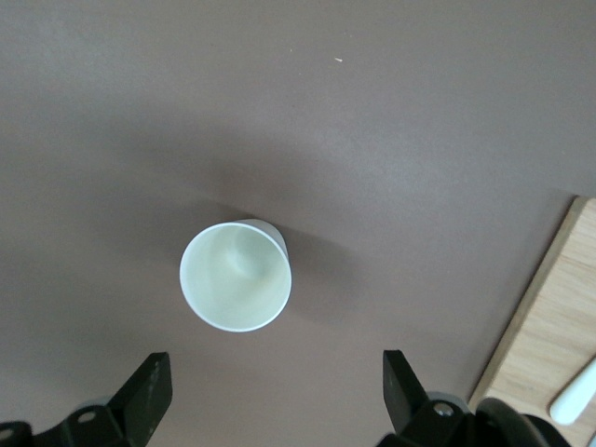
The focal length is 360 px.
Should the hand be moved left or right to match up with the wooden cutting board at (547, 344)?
I'd say right.
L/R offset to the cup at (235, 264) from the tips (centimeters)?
Just about 4.5 centimeters to the left.
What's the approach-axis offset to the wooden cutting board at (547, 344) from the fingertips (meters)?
0.132 meters.
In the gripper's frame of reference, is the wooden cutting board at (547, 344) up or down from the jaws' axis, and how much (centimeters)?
Go 5.8 centimeters down.
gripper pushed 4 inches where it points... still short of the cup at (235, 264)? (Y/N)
Y
